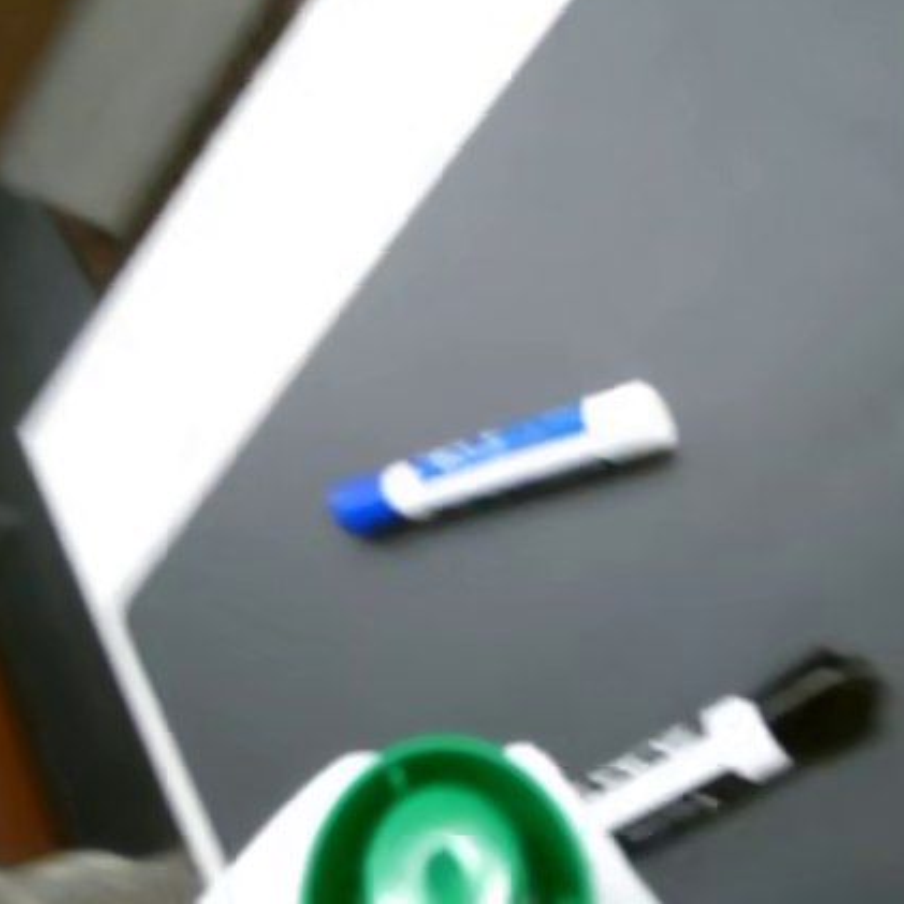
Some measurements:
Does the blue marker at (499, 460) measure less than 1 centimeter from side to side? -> No
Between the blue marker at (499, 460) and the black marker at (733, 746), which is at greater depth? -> It would be the blue marker.
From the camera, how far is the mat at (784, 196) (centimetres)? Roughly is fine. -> Estimated at 21 centimeters.
